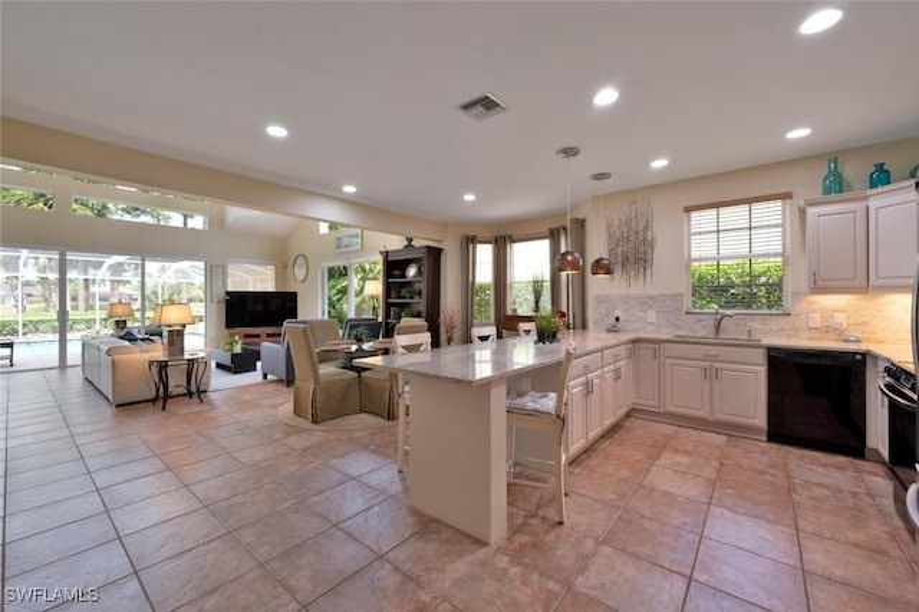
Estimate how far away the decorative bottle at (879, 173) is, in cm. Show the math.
Endpoints: (879, 161), (879, 187)
Physical span ~ 22.0 cm
Span in the image = 187 - 161 = 26 px
Focal length ~ 380 px
Distance from the camera = focal length * physical span / span in the image = 380 * 22.0 / 26 = 321.5 cm
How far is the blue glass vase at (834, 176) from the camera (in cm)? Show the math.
Endpoints: (833, 156), (833, 195)
Physical span ~ 35.4 cm
Span in the image = 195 - 156 = 39 px
Distance from the camera = focal length * physical span / span in the image = 380 * 35.4 / 39 = 344.9 cm
